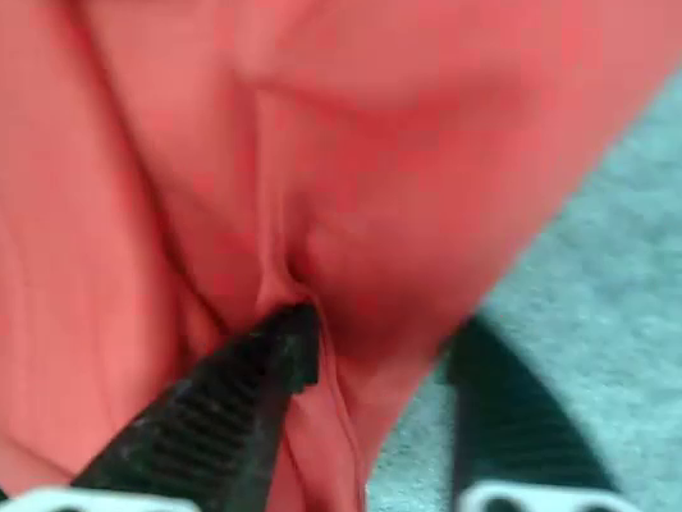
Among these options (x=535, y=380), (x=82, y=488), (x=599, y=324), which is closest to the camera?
(x=82, y=488)

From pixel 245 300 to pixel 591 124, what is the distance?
84 millimetres

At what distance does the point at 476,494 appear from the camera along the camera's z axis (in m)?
0.079

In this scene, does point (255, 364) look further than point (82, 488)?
Yes

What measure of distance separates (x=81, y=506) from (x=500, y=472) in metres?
0.057

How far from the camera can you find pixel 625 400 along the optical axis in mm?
141

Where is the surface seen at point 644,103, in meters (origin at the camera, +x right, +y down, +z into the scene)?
(0.045, -0.023, 0.087)

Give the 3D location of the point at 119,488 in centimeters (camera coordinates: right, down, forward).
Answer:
(-3.0, 3.2, 8.1)

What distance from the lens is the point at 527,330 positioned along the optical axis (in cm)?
12.7

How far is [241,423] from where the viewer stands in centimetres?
9.7

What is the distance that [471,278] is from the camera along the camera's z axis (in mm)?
116

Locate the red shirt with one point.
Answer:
[332,140]

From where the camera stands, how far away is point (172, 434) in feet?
0.300

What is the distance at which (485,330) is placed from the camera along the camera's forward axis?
0.383 feet

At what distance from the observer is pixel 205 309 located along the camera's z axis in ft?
0.467

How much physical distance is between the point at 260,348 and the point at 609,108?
0.246ft

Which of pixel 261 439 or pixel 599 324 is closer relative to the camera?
pixel 261 439

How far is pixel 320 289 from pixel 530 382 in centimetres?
4.9
